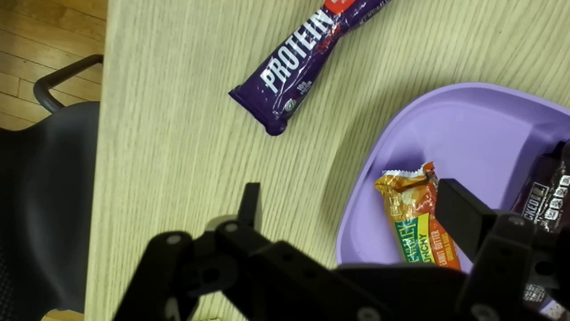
(1) How far off is the point at [208, 82] from the shallow purple plastic plate @ [481, 143]?
Solution: 20.8cm
(2) Could you estimate how far the shallow purple plastic plate @ [481, 143] is from the camera?
Solution: 24.4cm
(3) Does the point at [169, 236] sit beyond the 5.8cm mark from the camera? Answer yes or no.
Solution: yes
(4) distance from camera to the point at [97, 253]?
Solution: 27.3cm
